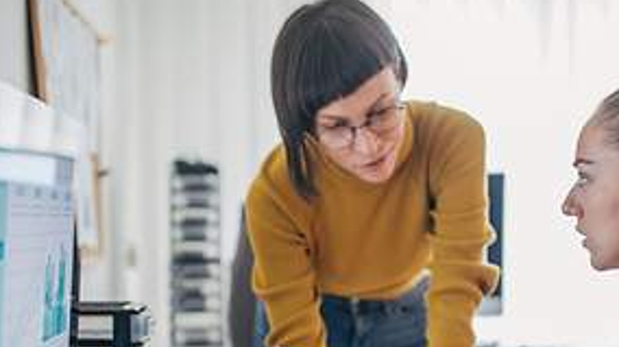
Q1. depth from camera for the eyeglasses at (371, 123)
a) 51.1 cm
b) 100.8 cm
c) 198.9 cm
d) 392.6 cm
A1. c

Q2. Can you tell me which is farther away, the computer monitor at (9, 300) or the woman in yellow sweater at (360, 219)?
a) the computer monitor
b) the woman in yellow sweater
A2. b

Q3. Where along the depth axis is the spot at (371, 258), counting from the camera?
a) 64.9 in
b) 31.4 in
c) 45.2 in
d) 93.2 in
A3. d

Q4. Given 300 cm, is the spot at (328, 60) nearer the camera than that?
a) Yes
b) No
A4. a

